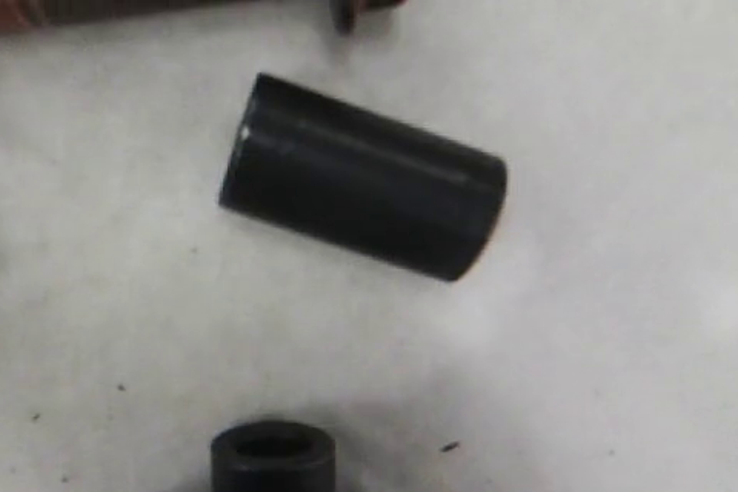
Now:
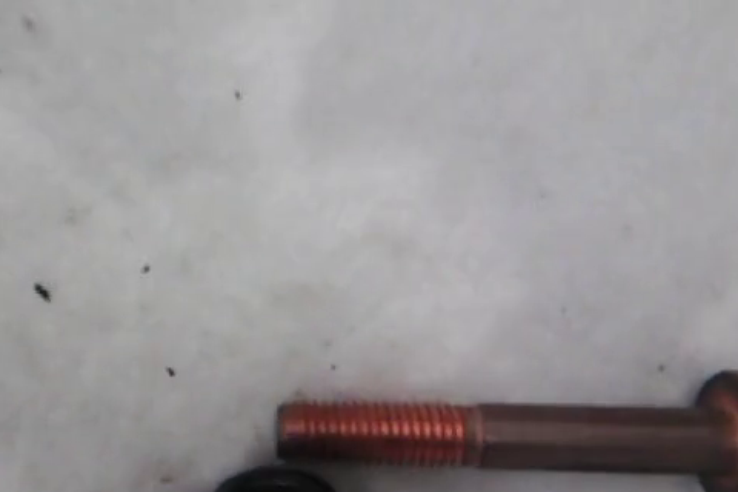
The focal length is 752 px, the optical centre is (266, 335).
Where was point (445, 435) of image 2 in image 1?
out of view
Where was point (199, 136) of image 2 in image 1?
out of view
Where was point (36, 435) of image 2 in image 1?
out of view
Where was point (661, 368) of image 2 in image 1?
out of view
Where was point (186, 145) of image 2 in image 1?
out of view
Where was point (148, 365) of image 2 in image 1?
out of view
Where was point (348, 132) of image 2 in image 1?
out of view
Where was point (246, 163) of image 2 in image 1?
out of view
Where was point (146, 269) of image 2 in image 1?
out of view
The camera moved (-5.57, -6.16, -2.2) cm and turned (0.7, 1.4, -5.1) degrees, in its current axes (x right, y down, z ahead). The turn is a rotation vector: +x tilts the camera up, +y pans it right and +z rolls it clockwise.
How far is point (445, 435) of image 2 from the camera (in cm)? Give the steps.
Match in image 1: out of view, so can't triangulate
Depth by eye ≈ 11.0 cm
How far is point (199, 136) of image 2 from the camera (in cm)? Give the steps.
Match in image 1: out of view, so can't triangulate
Depth by eye ≈ 10.3 cm
